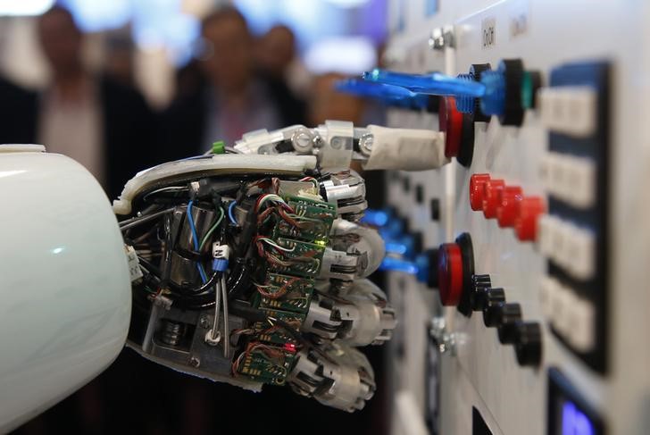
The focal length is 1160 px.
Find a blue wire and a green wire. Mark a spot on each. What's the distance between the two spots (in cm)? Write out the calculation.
Blue wire: at (195, 241), depth ~ 57.3 cm
Green wire: at (212, 230), depth ~ 57.4 cm
Offset across the image ~ 1.0 cm
Depth offset = 57.4 - 57.3 = 0.1 cm
Distance = sqrt(offset across the image**2 + depth offset**2) = sqrt(1.0**2 + 0.1**2) = 1.0 cm
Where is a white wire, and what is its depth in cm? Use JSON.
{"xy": [225, 318], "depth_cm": 56.7}
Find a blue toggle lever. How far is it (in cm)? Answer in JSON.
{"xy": [428, 83], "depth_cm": 52.5}
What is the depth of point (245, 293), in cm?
58.4
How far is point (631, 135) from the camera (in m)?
0.412
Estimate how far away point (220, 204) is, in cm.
57.9
